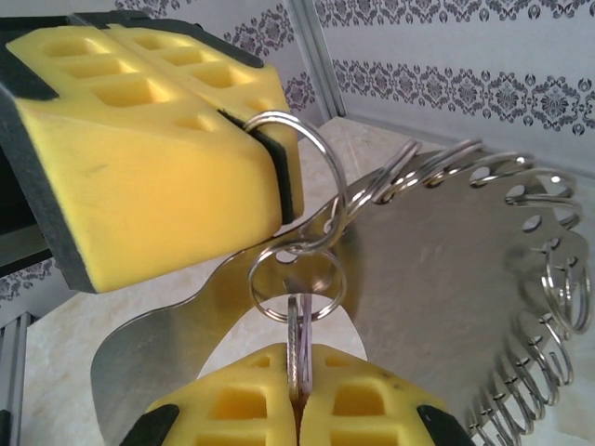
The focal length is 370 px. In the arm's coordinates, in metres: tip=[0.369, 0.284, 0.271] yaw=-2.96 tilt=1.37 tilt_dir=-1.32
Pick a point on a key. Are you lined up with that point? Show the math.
Key: at (304, 351)
Where the gripper would land, going straight down: (300, 365)
Offset right in the picture ≈ 0.008 m
Offset up in the picture ≈ -0.009 m, after correcting for the viewing angle (in raw pixels, the point is above the landing spot)
Picture right, in the arm's axes = (cos(yaw), sin(yaw)) = (cos(-2.96), sin(-2.96)) = (-0.984, -0.181)
Picture up, in the arm's axes = (-sin(yaw), cos(yaw)) = (0.181, -0.984)
Move = offset right × picture right + offset up × picture up = 0.008 × (-0.984, -0.181) + (-0.009) × (0.181, -0.984) = (-0.010, 0.007) m
Goal = tip + move = (0.369, 0.284) + (-0.010, 0.007) = (0.359, 0.291) m
Length of the move = √((-0.010)² + 0.007²) = 0.012 m
Lined up (within 0.02 m)? 0.012 < 0.02, so yes
